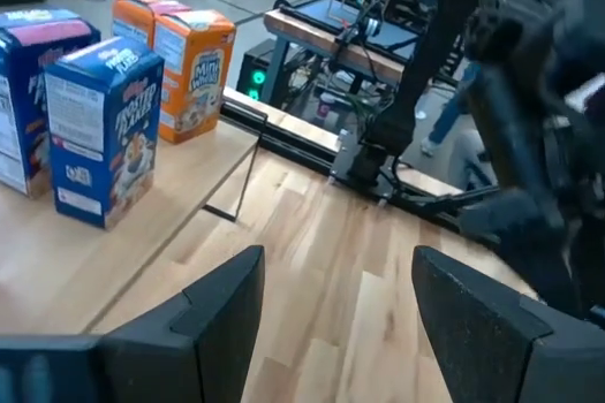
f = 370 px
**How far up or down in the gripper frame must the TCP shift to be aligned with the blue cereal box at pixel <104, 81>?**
up 0.046 m

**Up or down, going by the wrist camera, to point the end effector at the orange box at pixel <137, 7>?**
up

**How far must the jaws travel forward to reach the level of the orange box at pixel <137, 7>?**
0.278 m

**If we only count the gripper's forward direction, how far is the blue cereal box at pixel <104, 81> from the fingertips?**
0.135 m

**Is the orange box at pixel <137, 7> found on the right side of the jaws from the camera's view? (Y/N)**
N

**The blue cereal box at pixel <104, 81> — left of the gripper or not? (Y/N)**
Y

